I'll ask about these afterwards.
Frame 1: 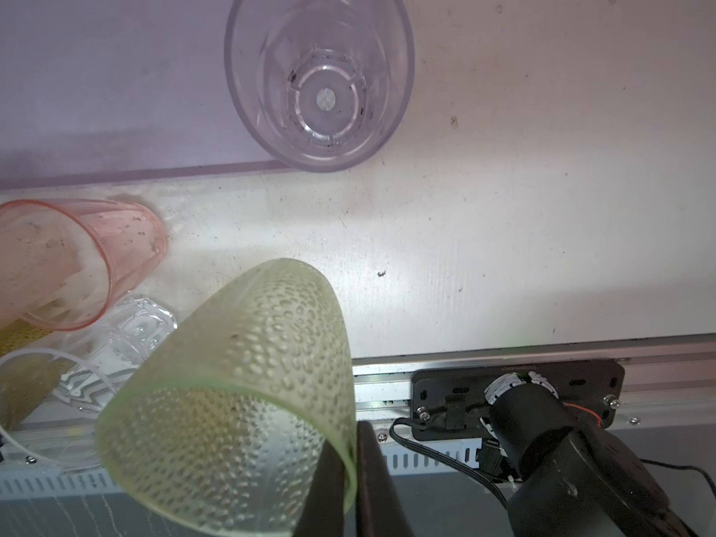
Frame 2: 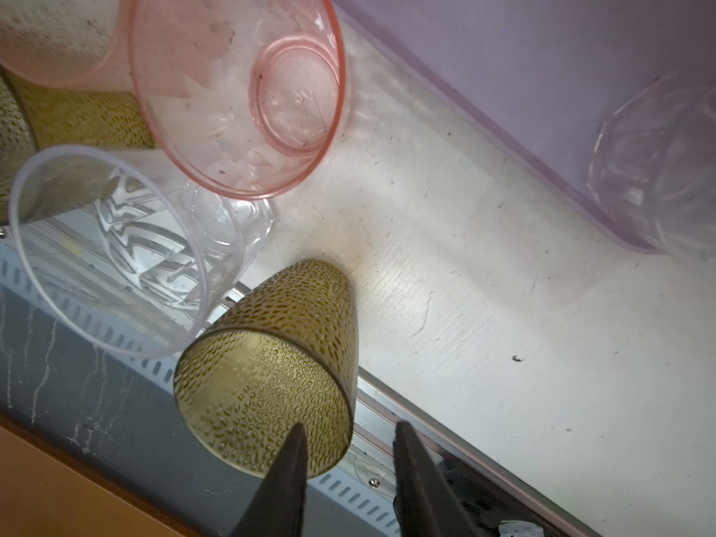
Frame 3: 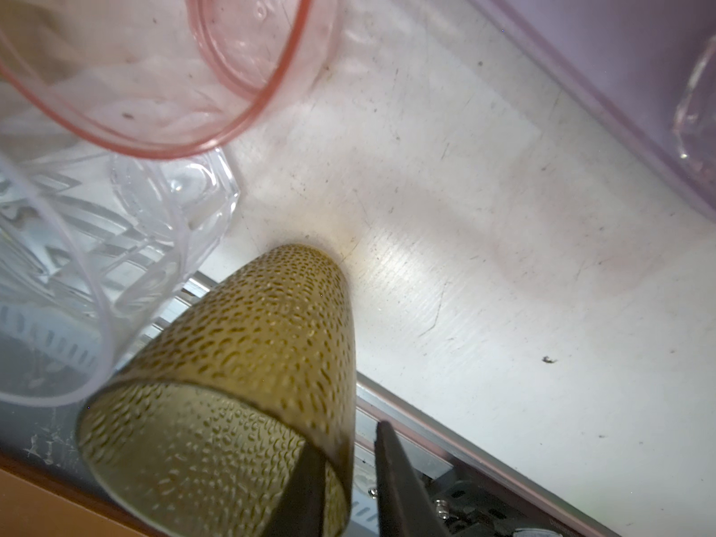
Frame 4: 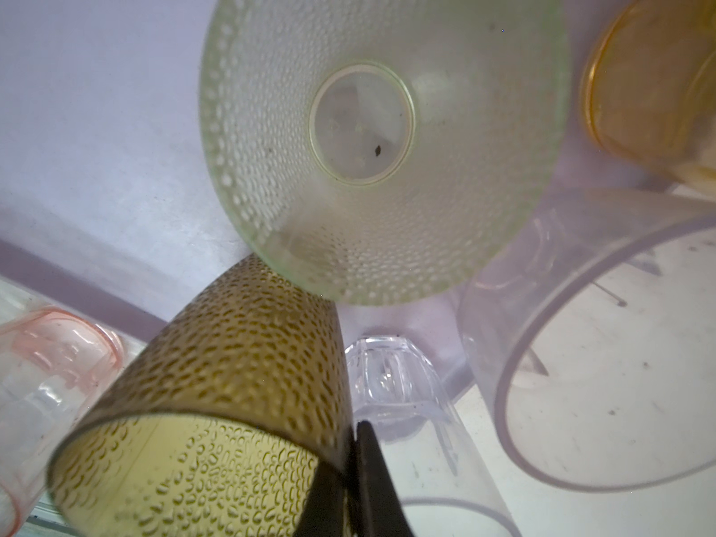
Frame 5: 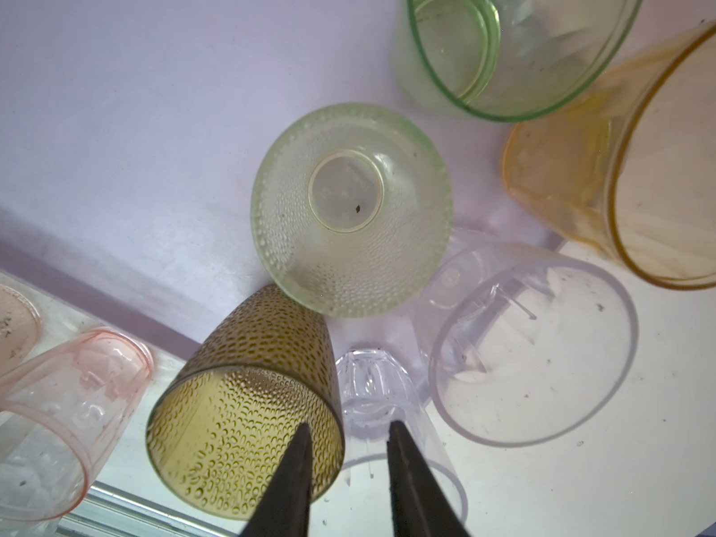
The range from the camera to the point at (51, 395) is 0.144 m.
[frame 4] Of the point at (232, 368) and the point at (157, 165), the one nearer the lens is the point at (232, 368).
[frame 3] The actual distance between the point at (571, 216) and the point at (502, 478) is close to 0.190 m.
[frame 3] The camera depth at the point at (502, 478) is 0.227 m.
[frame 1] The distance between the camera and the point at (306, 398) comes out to 0.073 m.
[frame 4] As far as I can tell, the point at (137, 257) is 0.151 m from the camera.
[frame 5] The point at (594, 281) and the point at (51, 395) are 0.250 m apart.
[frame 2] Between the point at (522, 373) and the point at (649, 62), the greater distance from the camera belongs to the point at (522, 373).
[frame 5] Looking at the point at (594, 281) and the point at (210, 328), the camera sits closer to the point at (594, 281).
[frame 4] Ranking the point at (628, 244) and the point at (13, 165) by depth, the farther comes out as the point at (13, 165).
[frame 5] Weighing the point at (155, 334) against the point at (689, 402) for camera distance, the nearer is the point at (155, 334).
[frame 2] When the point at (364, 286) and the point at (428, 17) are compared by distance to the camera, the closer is the point at (428, 17).
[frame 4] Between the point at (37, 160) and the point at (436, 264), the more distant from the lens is the point at (37, 160).
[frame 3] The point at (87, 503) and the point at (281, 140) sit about 0.367 m from each other.
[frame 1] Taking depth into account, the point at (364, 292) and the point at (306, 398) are 0.191 m apart.
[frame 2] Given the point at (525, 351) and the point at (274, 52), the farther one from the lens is the point at (525, 351).
